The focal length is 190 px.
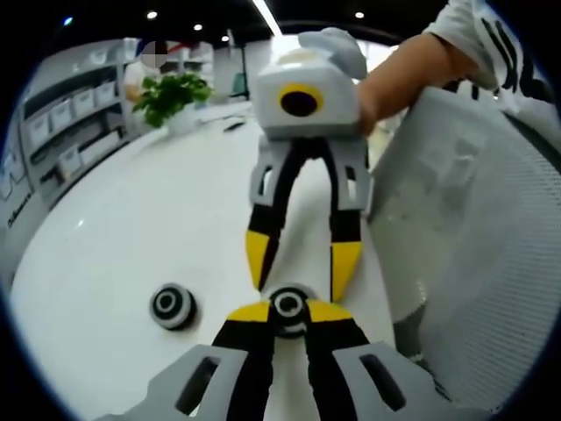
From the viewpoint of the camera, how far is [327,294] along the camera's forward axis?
0.15 metres

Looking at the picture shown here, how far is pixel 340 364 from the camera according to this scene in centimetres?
4.6

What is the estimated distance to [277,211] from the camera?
0.15 m

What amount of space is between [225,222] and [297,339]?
15.7cm

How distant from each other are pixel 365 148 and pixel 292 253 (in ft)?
0.39

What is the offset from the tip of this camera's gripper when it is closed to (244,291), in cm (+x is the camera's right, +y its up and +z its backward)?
(-3.9, -0.8, -3.4)

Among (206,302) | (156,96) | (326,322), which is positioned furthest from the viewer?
(156,96)

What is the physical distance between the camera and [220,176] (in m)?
0.32

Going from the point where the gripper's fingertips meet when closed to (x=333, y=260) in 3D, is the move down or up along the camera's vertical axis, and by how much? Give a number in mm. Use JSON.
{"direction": "up", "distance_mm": 26}

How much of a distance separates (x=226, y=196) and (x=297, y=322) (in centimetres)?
20.4

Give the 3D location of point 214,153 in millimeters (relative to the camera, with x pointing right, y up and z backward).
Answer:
(-176, 152, -418)

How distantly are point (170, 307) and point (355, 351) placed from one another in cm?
13.5

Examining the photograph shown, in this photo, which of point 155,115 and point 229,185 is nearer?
point 229,185

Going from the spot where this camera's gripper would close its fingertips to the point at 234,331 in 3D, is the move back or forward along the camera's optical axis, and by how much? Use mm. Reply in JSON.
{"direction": "back", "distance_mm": 47}

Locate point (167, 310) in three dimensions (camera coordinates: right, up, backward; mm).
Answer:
(-93, -76, -112)

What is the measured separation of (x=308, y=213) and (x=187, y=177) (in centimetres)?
25.1

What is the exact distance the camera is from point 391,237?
0.20 m

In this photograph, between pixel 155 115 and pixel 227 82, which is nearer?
pixel 155 115

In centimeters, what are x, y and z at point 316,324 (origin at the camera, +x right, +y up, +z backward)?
(1.4, -5.2, -7.6)

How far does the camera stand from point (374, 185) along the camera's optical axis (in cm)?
24.2

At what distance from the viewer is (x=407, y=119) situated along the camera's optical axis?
185 mm

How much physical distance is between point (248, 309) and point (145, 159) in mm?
642

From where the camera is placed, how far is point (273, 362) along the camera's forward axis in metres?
0.10

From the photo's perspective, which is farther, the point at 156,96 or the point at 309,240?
the point at 156,96

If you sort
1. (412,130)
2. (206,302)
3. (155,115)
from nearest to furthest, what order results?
(206,302) → (412,130) → (155,115)

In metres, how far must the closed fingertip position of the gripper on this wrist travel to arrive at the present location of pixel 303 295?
0.01

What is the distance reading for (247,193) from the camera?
268 mm
